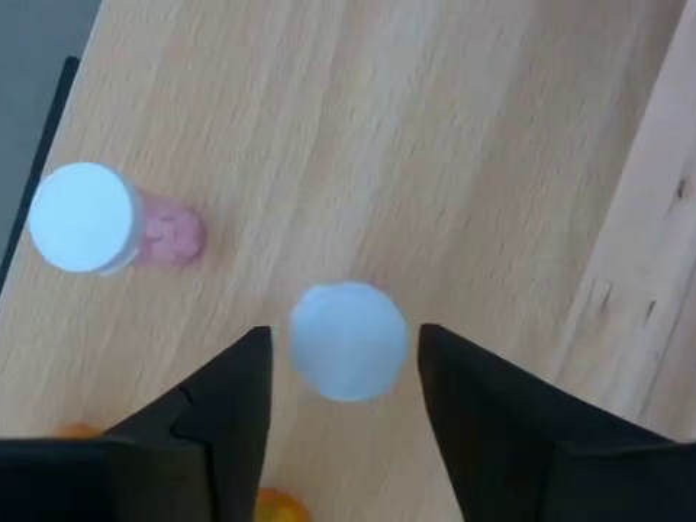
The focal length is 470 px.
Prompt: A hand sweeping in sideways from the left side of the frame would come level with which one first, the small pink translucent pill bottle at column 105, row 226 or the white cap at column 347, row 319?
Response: The small pink translucent pill bottle.

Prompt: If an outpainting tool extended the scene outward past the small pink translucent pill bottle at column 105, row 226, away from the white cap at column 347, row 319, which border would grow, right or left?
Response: Left.

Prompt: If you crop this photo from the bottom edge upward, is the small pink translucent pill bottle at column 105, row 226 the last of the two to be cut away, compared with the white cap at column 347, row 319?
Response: Yes.

